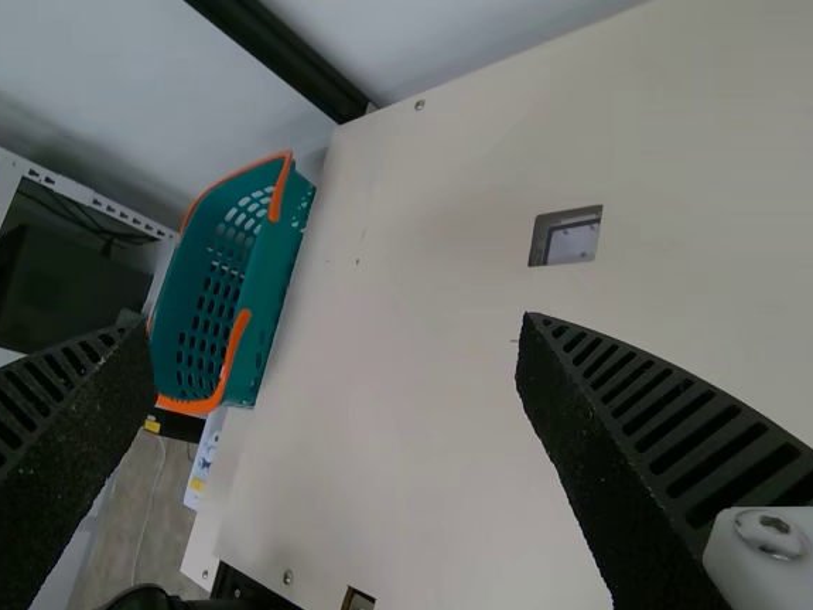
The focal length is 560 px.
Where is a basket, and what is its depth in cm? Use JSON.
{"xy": [214, 326], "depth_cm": 93.5}
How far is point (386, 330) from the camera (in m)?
0.594
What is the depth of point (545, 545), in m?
0.405
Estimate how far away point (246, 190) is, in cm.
91.8
